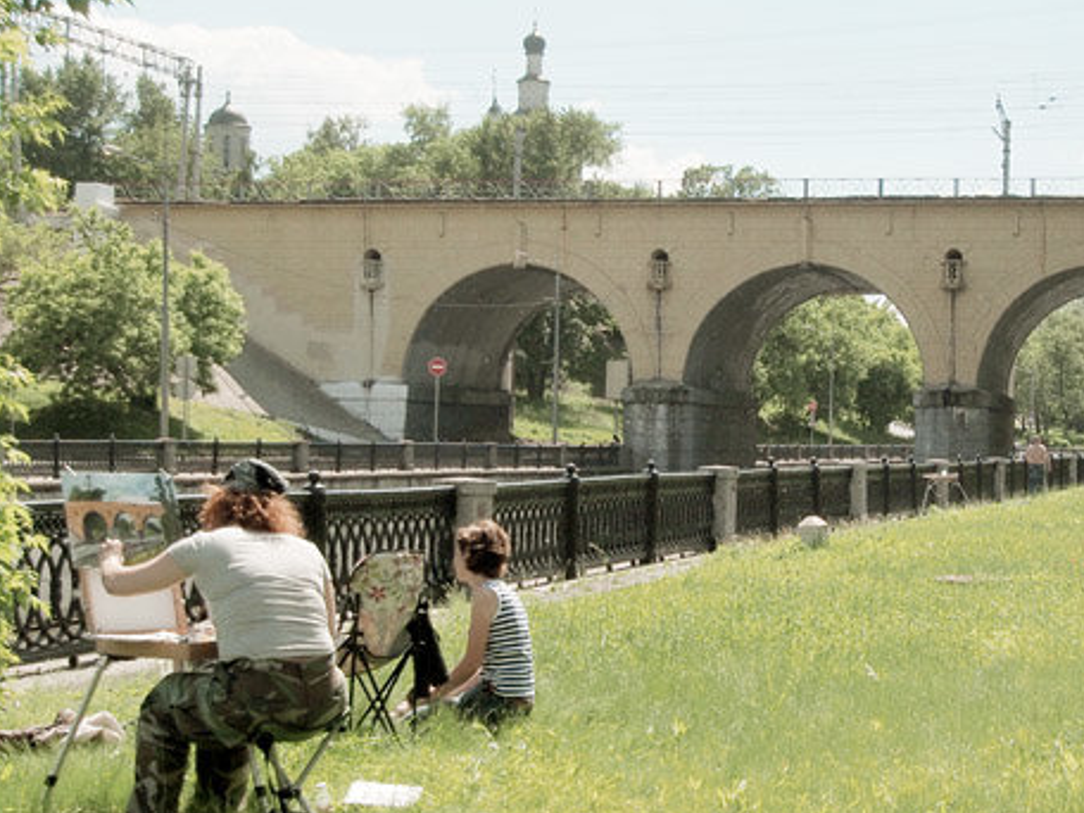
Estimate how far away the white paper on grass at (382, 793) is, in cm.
617.6
